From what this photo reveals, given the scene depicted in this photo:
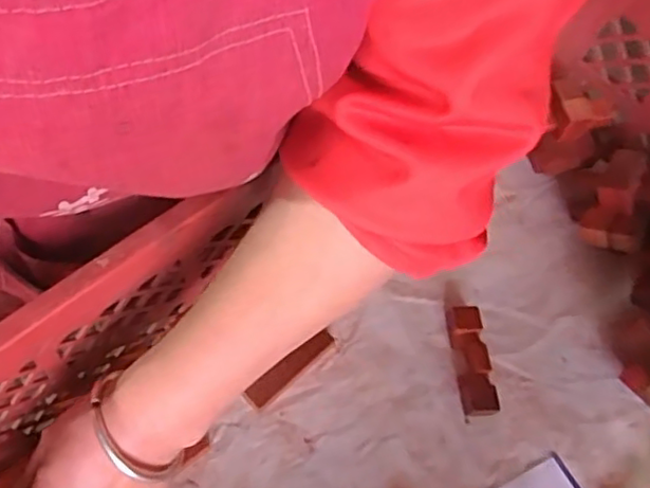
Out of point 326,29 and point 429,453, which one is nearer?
point 326,29

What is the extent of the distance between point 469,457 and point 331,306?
0.237m

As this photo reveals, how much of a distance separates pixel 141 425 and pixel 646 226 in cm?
42.0

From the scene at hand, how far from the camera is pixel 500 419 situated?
20.91 inches

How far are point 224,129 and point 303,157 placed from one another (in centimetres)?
7.5

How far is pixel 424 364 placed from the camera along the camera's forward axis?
537mm

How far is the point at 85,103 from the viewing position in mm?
199

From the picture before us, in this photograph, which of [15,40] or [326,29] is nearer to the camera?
[15,40]

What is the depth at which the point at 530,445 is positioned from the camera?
1.719ft

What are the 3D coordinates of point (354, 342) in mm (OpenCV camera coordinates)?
(21, 78, 539)

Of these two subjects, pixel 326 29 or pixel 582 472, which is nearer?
pixel 326 29

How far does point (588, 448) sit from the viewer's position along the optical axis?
1.731 ft

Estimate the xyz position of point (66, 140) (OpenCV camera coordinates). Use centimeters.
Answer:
(-8.7, -3.5, 21.1)

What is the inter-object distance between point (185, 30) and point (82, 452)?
254 millimetres

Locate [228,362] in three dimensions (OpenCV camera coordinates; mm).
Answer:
(-51, 62, 345)

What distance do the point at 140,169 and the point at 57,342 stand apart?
0.607ft

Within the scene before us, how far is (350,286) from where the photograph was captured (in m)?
0.332

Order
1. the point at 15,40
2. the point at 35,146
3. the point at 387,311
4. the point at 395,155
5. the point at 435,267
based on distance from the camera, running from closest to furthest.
the point at 15,40 → the point at 35,146 → the point at 395,155 → the point at 435,267 → the point at 387,311

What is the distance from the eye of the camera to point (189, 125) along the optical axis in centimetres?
22.9

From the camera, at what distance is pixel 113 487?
0.361m

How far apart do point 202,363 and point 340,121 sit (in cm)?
14.8

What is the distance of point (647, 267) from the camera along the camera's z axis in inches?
21.78

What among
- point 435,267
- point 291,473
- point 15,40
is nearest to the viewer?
point 15,40
